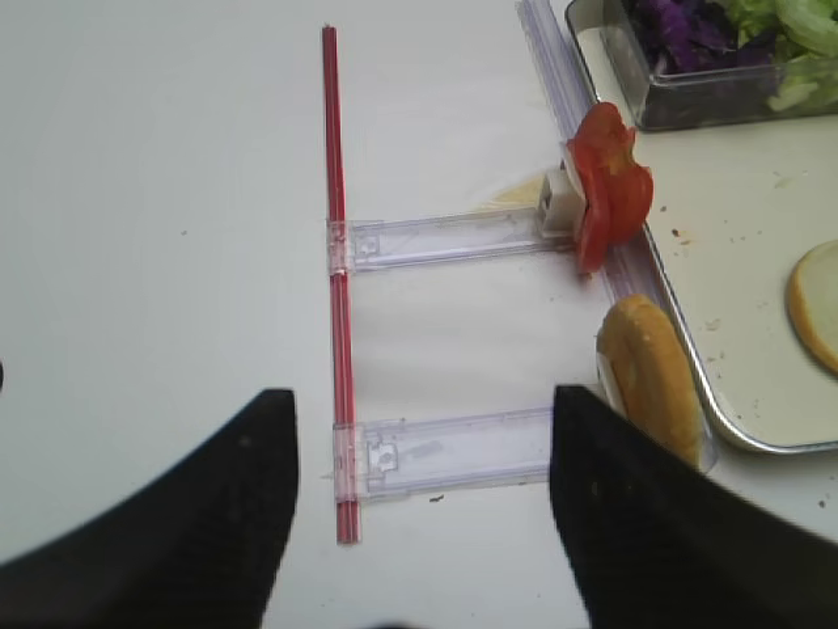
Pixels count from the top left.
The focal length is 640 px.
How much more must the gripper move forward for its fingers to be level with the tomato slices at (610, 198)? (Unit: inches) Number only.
7.9
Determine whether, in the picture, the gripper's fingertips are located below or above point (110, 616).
above
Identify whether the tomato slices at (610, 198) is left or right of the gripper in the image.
right
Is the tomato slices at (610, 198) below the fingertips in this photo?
no
